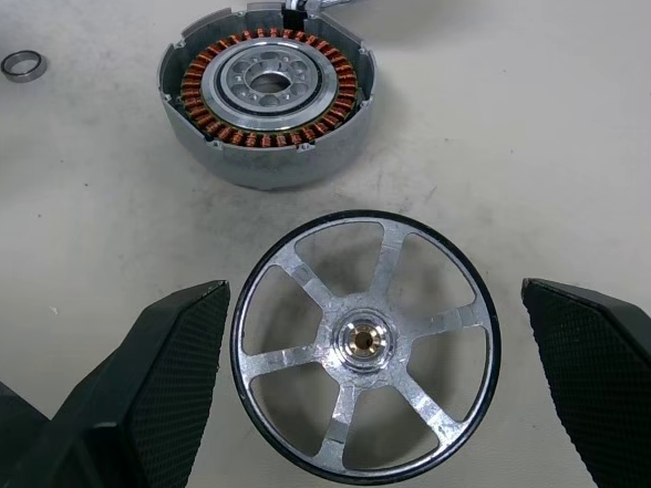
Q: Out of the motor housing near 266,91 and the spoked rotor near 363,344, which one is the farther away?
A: the motor housing
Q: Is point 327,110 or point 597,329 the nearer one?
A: point 597,329
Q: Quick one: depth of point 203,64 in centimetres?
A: 19.2 cm
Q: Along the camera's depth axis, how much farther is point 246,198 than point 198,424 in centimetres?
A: 10.7 cm
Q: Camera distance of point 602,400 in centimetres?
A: 7.4 cm
